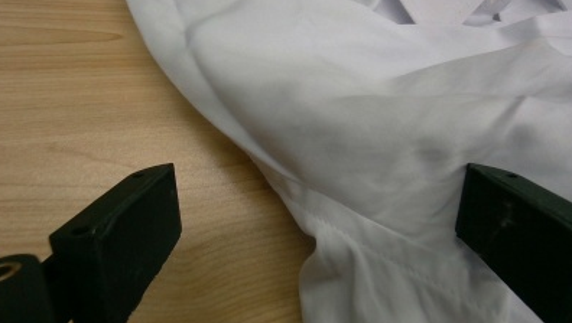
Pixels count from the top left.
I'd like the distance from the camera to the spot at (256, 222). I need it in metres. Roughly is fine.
around 0.13 m
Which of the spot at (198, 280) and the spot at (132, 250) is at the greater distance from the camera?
the spot at (198, 280)
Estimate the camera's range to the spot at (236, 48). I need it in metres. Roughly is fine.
around 0.13 m
